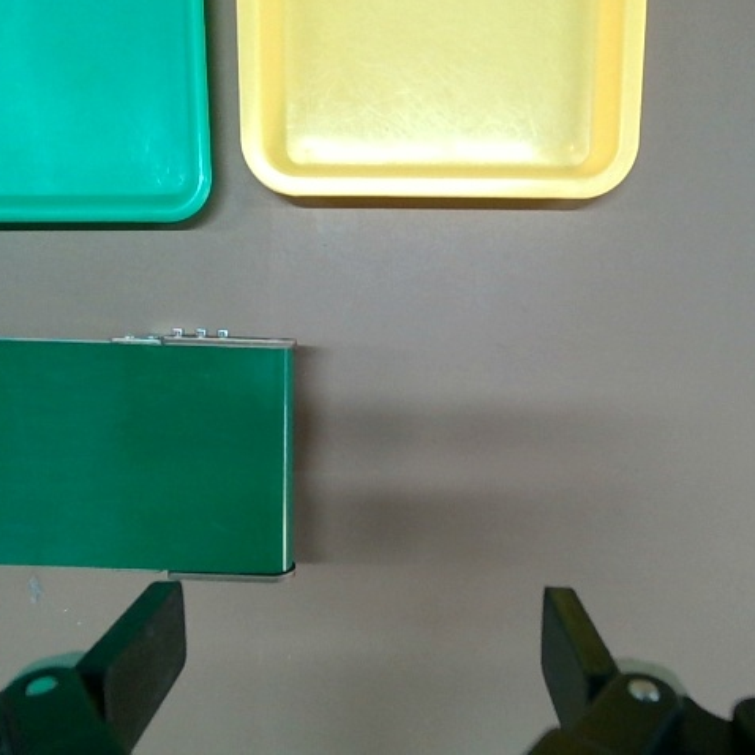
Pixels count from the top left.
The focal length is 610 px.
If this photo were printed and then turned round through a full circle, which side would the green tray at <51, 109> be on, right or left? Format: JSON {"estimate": "left"}
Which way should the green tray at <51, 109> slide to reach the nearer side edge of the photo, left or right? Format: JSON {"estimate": "left"}
